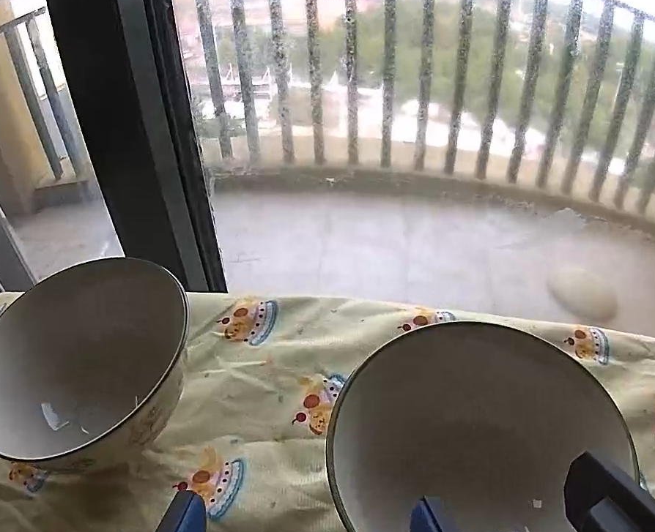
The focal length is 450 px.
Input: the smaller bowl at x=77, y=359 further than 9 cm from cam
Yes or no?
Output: Yes.
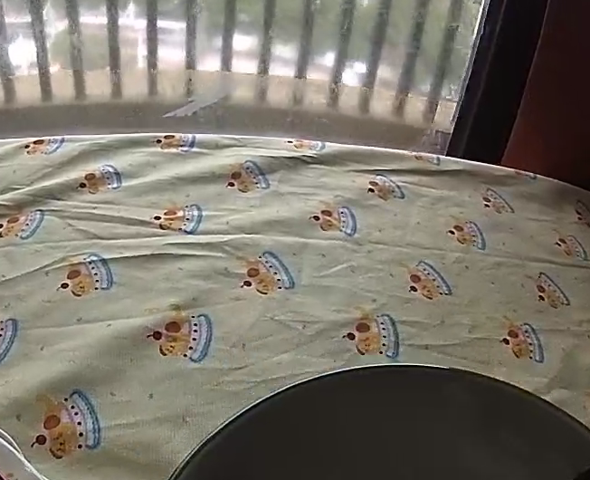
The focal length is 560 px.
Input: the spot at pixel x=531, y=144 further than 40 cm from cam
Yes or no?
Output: Yes.
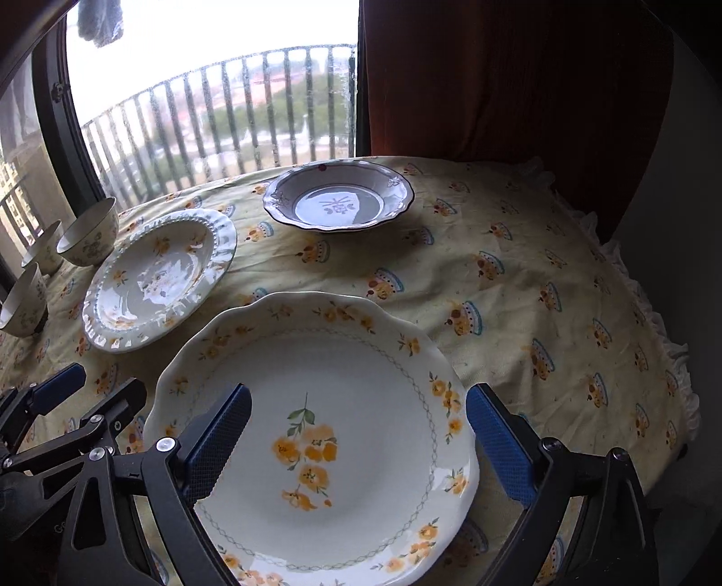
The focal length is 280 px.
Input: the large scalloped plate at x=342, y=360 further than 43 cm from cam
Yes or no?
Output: No.
